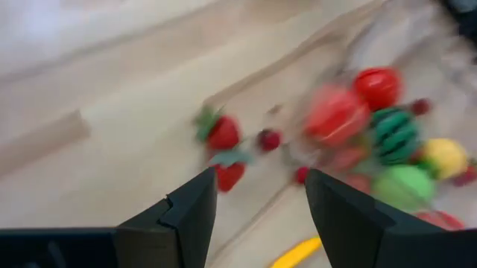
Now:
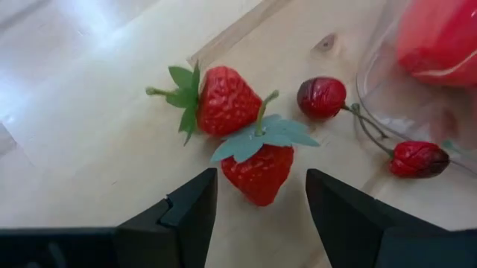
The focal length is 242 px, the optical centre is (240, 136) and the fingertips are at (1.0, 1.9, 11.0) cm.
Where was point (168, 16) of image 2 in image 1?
[196, 71]
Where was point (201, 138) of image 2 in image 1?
[203, 145]
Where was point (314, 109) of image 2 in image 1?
[265, 145]
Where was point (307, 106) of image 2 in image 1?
[262, 142]
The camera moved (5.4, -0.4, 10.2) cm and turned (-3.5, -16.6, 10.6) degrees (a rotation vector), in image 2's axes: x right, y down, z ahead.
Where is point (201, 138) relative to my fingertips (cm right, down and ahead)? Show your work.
In image 1: (203, 145)
Lens distortion: small
Corrected for the turn = (203, 145) rotated by (3.5, 16.6, -10.6) degrees = (274, 130)
Parallax in x = 274 - 201 = 73 px
Pixels from centre = 274 - 240 = 34 px
Depth = (focal length * move right - pixels from centre * move ahead) / parallax = (242 * 5.4 - 34 * 10.2) / 73 = (1306.8 - 346.8) / 73 = 960 / 73 = 13.2 cm
Right of the camera = (x - centre x) * depth / focal length = (201 - 240) * 13.2 / 242 = -2.1 cm
Down from the camera = (y - centre y) * depth / focal length = (138 - 136) * 13.2 / 242 = 0.1 cm
Offset = (right, down, depth) - fingertips = (-2.1, 0.1, 13.2) - (1.0, 1.9, 11.0) = (-3.1, -1.8, 2.2) cm
Between the fingers? no
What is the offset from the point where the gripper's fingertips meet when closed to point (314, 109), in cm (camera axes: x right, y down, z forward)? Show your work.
In image 1: (265, 145)
Lens distortion: small
Corrected for the turn = (265, 145) rotated by (3.5, 16.6, -10.6) degrees = (340, 118)
Parallax in x = 340 - 314 = 26 px
Pixels from centre = 340 - 240 = 100 px
Depth = (focal length * move right - pixels from centre * move ahead) / parallax = (242 * 5.4 - 100 * 10.2) / 26 = (1306.8 - 1020) / 26 = 286.8 / 26 = 11.0 cm
Right of the camera = (x - centre x) * depth / focal length = (314 - 240) * 11.0 / 242 = 3.4 cm
Down from the camera = (y - centre y) * depth / focal length = (109 - 136) * 11.0 / 242 = -1.2 cm
Offset = (right, down, depth) - fingertips = (3.4, -1.2, 11.0) - (1.0, 1.9, 11.0) = (2.4, -3.1, 0.0) cm
Between the fingers? no
